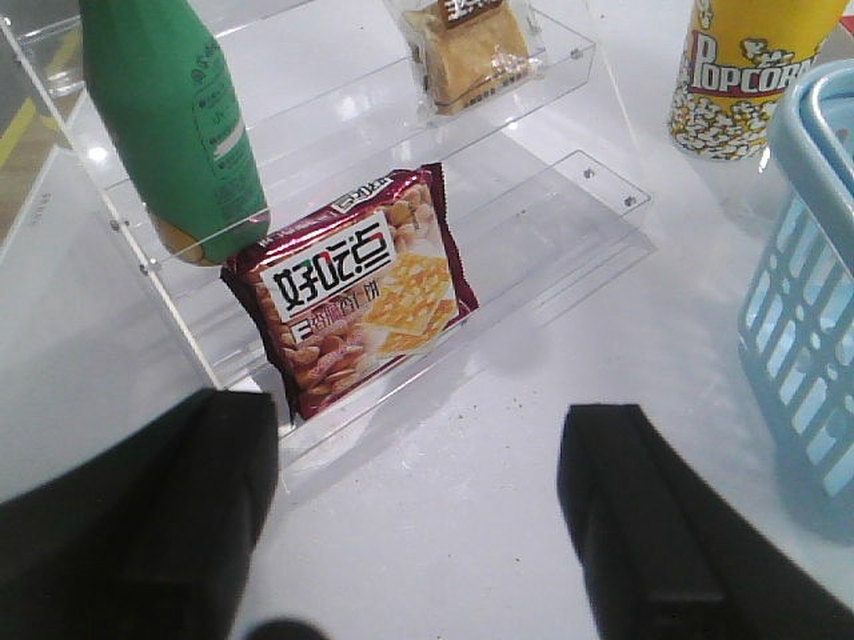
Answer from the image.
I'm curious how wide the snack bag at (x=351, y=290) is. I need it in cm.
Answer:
13.4
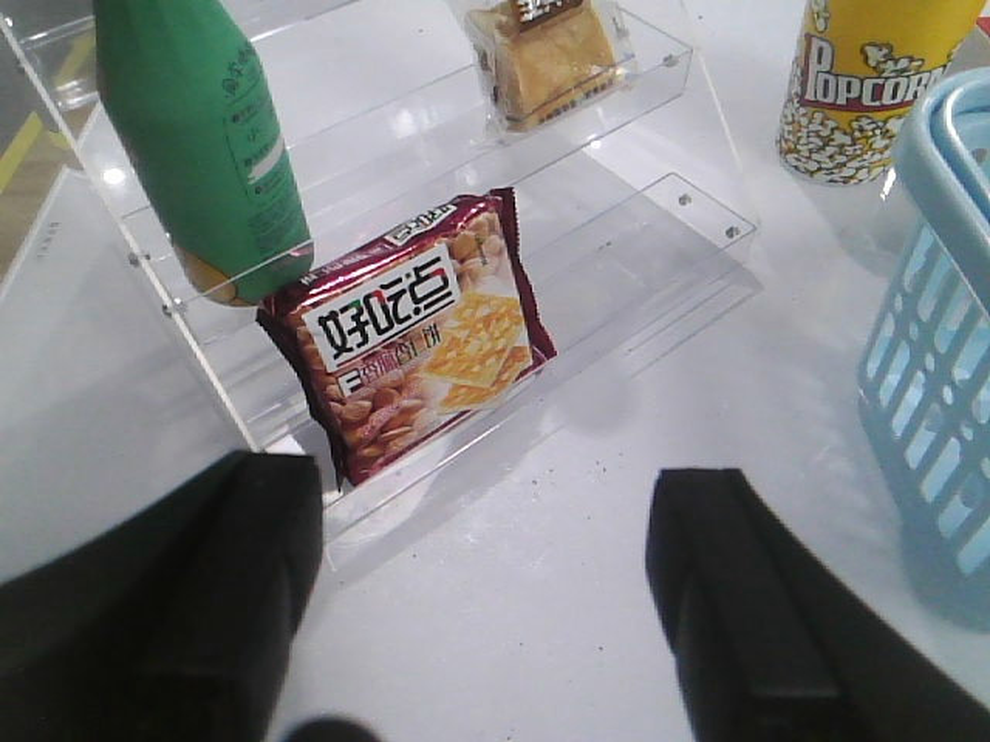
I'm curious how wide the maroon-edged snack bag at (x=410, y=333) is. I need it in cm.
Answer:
13.4
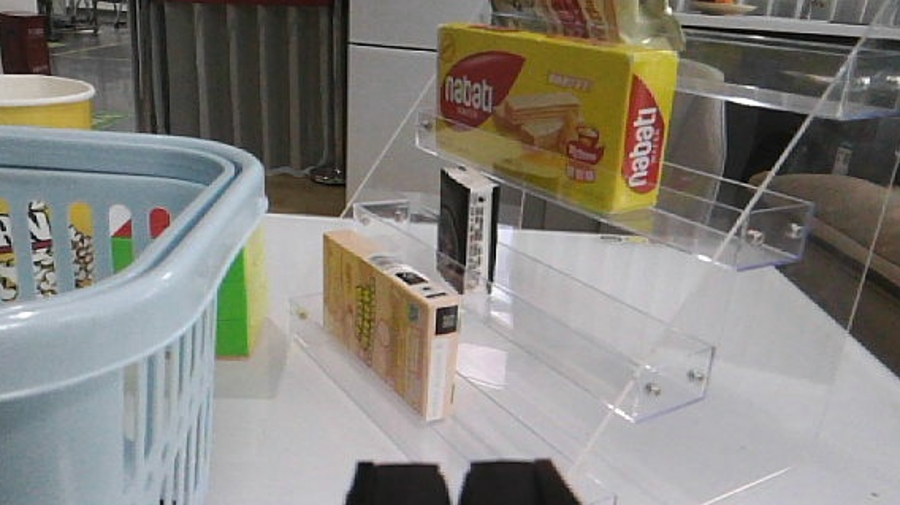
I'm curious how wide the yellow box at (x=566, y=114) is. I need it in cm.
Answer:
9.2
